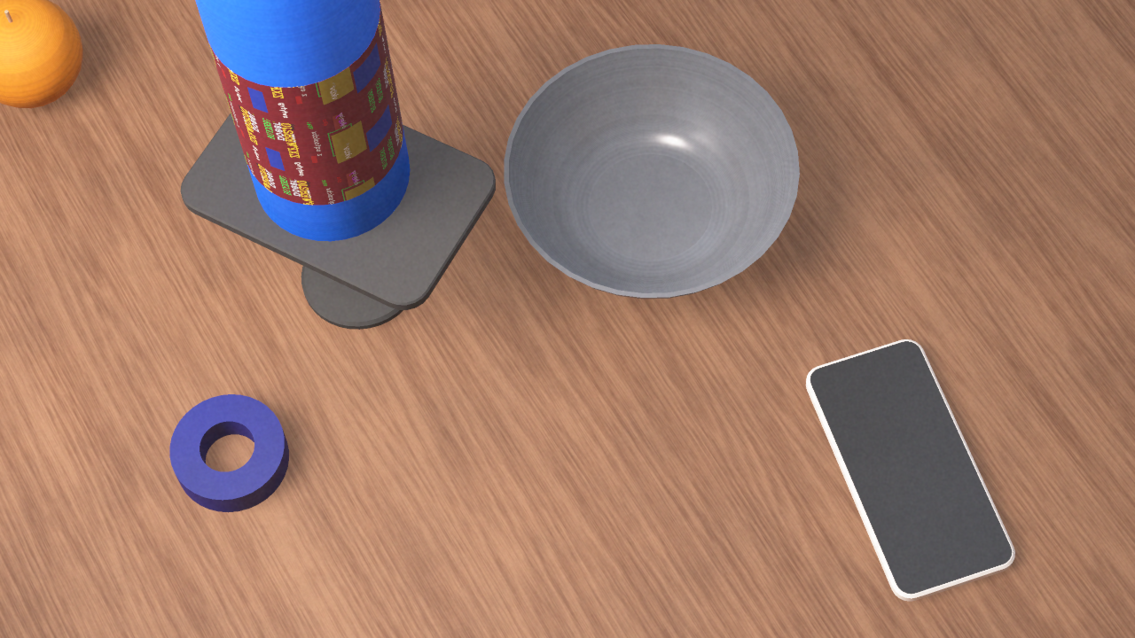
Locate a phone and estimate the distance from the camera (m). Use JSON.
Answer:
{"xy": [909, 470], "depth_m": 1.212}

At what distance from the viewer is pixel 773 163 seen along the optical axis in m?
1.280

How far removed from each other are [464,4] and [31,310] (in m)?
0.341

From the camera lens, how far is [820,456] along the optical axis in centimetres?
122.7

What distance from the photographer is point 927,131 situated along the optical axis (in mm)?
1326

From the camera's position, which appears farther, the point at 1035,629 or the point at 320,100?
the point at 1035,629

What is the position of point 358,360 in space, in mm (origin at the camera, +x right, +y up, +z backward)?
(-125, -25, -1264)

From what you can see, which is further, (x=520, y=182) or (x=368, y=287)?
(x=520, y=182)

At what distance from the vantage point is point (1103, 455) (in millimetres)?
1222

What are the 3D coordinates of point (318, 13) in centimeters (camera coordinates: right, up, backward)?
(-11.7, 14.3, -98.8)

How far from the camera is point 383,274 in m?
1.161

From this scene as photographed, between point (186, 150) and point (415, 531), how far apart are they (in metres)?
0.302

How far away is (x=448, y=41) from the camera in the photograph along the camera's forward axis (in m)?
1.367

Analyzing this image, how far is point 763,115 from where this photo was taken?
1.286m

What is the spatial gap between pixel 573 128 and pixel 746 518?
0.272m

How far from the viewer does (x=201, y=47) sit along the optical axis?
53.97 inches

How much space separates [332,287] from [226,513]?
15.4 centimetres

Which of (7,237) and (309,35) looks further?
(7,237)
